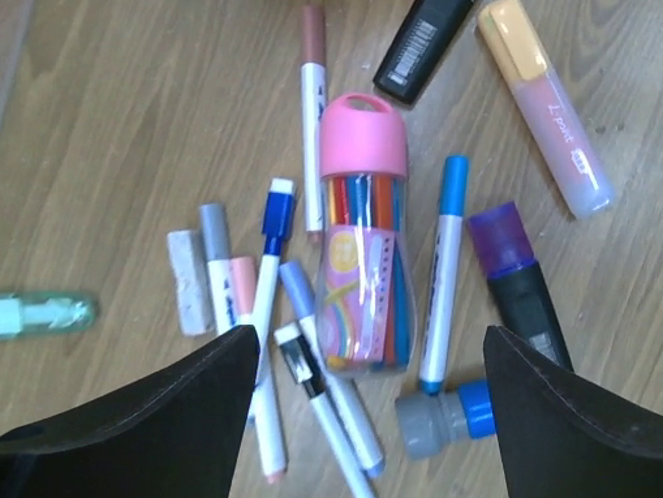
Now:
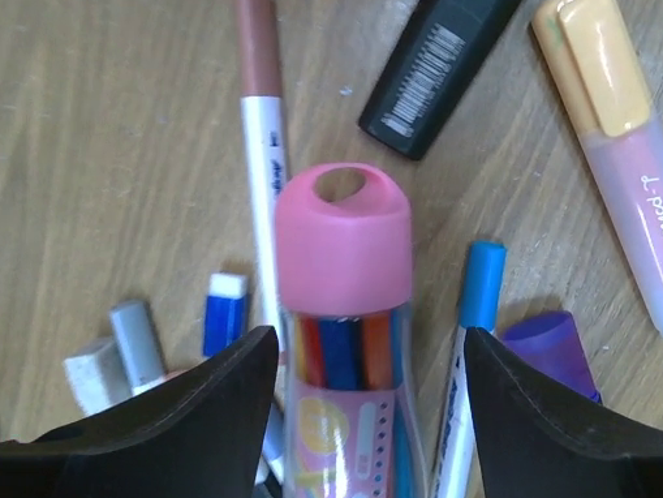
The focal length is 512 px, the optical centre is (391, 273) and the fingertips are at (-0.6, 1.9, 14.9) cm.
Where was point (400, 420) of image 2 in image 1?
[398, 253]
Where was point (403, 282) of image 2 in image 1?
[400, 160]
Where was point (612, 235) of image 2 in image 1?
[538, 154]
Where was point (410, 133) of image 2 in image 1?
[405, 83]
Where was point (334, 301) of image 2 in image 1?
[357, 162]
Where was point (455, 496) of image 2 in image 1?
[439, 345]
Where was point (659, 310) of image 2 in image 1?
[571, 196]
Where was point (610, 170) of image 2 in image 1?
[529, 103]
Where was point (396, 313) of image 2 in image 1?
[395, 182]
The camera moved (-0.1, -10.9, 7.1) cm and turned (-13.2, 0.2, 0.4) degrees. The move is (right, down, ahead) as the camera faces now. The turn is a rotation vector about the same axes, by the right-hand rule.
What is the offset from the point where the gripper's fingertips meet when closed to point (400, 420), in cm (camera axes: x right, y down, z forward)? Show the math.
Match in image 1: (398, 253)
Lens distortion: small
Without the rotation = (398, 253) rotated by (13.2, -0.2, -0.4) degrees = (396, 132)
Disparity in y = 132 - 420 = -288 px
Pixels from centre = 132 - 273 = -141 px
Depth = (focal length * move down - pixels from centre * move ahead) / disparity = (512 * (-10.9) - (-141) * 7.1) / (-288) = (-5580.8 - (-1001.1)) / (-288) = -4579.7 / (-288) = 15.9 cm
Right of the camera = (x - centre x) * depth / focal length = (400 - 391) * 15.9 / 512 = 0.3 cm
Down from the camera = (y - centre y) * depth / focal length = (420 - 273) * 15.9 / 512 = 4.6 cm
Offset = (right, down, depth) - fingertips = (0.3, 4.6, 15.9) - (-0.6, 1.9, 14.9) = (0.9, 2.7, 1.0) cm
Would the fingertips close on that exact spot? no
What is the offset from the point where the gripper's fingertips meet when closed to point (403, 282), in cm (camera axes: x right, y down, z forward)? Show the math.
Match in image 1: (400, 160)
Lens distortion: small
Without the rotation = (400, 160) rotated by (13.2, -0.2, -0.4) degrees = (398, 27)
Disparity in y = 27 - 282 = -255 px
Pixels from centre = 27 - 273 = -246 px
Depth = (focal length * move down - pixels from centre * move ahead) / disparity = (512 * (-10.9) - (-246) * 7.1) / (-255) = (-5580.8 - (-1746.6)) / (-255) = -3834.2 / (-255) = 15.0 cm
Right of the camera = (x - centre x) * depth / focal length = (403 - 391) * 15.0 / 512 = 0.4 cm
Down from the camera = (y - centre y) * depth / focal length = (282 - 273) * 15.0 / 512 = 0.3 cm
Offset = (right, down, depth) - fingertips = (0.4, 0.3, 15.0) - (-0.6, 1.9, 14.9) = (1.0, -1.6, 0.1) cm
Would the fingertips close on that exact spot? maybe
